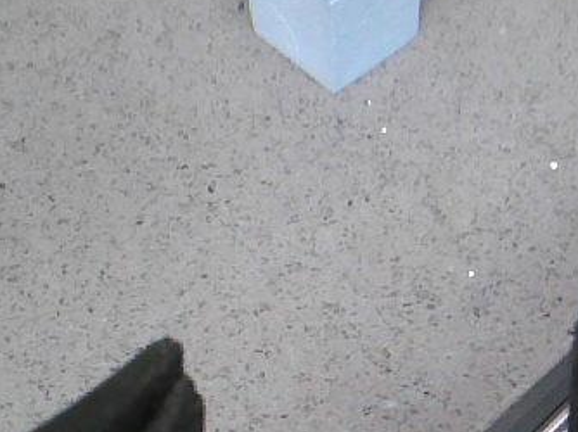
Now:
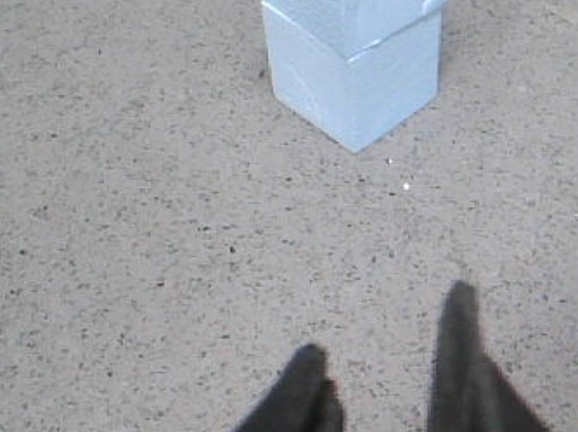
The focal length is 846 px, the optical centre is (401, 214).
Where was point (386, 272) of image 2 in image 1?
[362, 216]
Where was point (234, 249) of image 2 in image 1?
[212, 189]
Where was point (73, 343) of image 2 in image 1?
[54, 278]
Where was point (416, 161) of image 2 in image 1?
[394, 103]
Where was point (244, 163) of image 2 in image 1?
[223, 100]
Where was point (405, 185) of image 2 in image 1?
[383, 128]
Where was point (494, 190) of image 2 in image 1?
[470, 136]
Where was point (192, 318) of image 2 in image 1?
[171, 257]
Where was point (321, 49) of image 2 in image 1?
out of view
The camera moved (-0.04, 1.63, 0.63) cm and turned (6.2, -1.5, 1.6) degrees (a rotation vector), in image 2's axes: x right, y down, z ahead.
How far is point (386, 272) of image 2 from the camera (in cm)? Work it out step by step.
Match in image 1: (362, 216)
Lens distortion: small
Without the rotation = (362, 216) rotated by (-6.2, 1.5, -1.6) degrees = (385, 309)
Parallax in y = 309 - 272 = 37 px
Pixels from centre = 309 - 214 = 95 px
Depth = (focal length * move down - pixels from centre * move ahead) / parallax = (846 * 1.63 - 95 * 0.63) / 37 = (1378.98 - 59.85) / 37 = 1319.13 / 37 = 35.7 cm
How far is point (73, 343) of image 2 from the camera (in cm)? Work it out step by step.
Match in image 1: (54, 278)
Lens distortion: small
Without the rotation = (54, 278) rotated by (-6.2, 1.5, -1.6) degrees = (78, 380)
Parallax in y = 380 - 343 = 37 px
Pixels from centre = 380 - 214 = 166 px
Depth = (focal length * move down - pixels from centre * move ahead) / parallax = (846 * 1.63 - 166 * 0.63) / 37 = (1378.98 - 104.58) / 37 = 1274.4 / 37 = 34.4 cm
